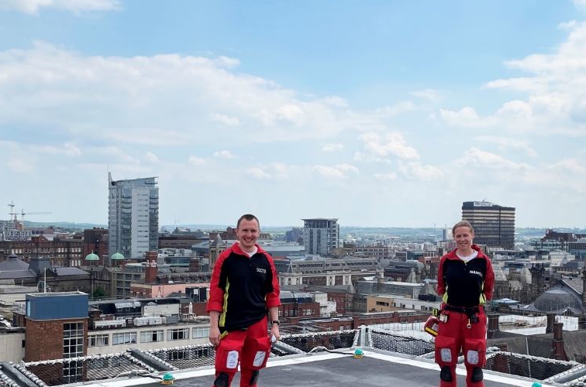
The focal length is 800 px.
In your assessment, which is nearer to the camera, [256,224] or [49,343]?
[256,224]

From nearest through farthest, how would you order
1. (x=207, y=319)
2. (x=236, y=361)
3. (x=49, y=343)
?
(x=236, y=361) < (x=49, y=343) < (x=207, y=319)

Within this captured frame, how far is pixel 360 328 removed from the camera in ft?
53.4

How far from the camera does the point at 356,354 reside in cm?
1472

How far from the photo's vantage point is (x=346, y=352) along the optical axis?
49.2 ft

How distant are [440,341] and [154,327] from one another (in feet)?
182

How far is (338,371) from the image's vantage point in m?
13.2

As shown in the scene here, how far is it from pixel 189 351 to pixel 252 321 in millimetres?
6447

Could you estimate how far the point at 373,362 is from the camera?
14.2 meters

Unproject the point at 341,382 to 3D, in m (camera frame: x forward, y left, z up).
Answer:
(12.32, -0.76, -2.96)

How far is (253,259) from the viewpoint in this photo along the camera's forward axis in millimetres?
10054

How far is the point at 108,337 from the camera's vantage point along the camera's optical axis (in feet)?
197

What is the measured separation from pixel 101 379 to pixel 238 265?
388 centimetres

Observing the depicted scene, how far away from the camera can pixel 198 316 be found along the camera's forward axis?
7915cm

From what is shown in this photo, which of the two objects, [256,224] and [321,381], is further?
[321,381]

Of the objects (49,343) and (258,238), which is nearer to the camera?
(258,238)

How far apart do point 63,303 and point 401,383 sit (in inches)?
1397

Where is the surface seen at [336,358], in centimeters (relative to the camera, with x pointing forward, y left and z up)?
(1445, -79, -303)

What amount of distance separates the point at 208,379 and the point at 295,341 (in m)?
4.61

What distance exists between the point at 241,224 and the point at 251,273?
64 cm

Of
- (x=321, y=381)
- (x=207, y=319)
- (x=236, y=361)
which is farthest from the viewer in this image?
(x=207, y=319)

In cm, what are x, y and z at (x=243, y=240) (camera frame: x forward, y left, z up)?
(1005, 62, -59)

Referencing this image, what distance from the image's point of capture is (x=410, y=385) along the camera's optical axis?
12228 millimetres
